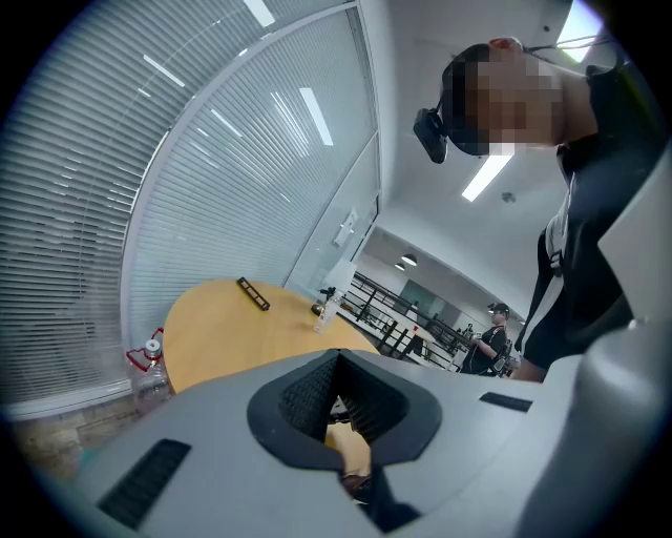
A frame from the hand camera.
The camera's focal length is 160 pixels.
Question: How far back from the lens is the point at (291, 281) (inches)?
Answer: 53.9 inches

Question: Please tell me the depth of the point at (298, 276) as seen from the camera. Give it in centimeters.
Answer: 145.8 centimeters

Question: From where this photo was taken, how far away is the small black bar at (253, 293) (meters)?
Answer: 0.712 meters

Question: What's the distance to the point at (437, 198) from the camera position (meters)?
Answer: 2.622 meters

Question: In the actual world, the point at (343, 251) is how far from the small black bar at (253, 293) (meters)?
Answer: 1.734 meters

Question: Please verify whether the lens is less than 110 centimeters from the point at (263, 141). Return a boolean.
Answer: true

